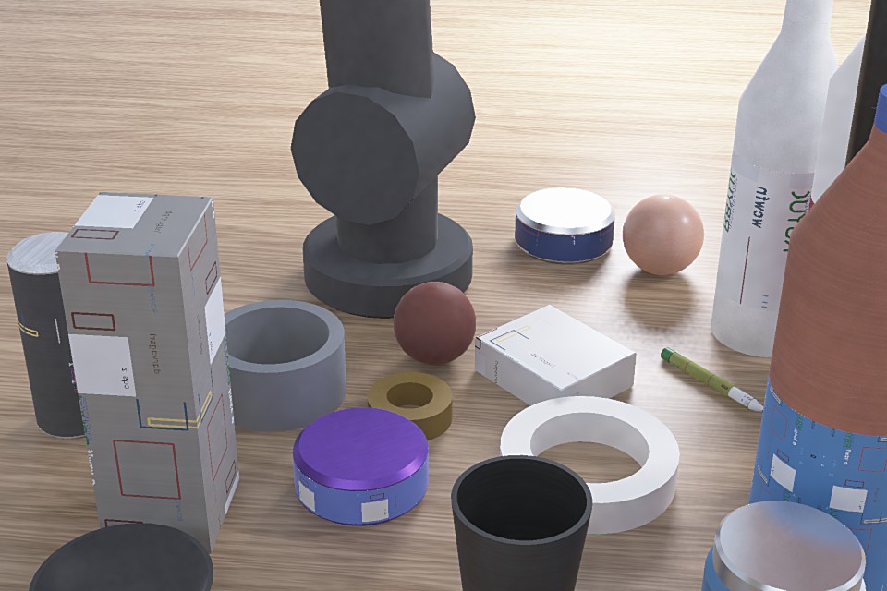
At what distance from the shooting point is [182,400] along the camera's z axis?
0.72m

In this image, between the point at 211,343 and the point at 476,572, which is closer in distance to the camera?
the point at 476,572

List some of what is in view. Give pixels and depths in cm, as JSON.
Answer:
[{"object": "pen", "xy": [710, 379], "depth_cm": 92.3}]

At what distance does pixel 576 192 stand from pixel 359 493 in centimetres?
44.3

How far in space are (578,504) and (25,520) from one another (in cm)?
35.3

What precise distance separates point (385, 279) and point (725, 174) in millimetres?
419

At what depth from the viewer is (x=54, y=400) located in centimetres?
85.1

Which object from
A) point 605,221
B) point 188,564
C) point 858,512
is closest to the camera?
point 858,512

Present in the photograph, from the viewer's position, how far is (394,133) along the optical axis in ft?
3.06

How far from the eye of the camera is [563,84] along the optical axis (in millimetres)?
1460

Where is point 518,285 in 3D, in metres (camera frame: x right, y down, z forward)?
(0.062, -0.008, 1.057)

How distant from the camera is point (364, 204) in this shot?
0.97 metres

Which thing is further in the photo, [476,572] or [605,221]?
[605,221]

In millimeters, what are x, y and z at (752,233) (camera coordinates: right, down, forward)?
(221, -45, 922)

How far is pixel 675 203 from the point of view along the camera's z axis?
1.04 meters

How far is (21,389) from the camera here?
36.35 inches

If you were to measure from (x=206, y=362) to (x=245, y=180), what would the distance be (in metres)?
0.52

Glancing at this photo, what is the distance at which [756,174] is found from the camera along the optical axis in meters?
0.90
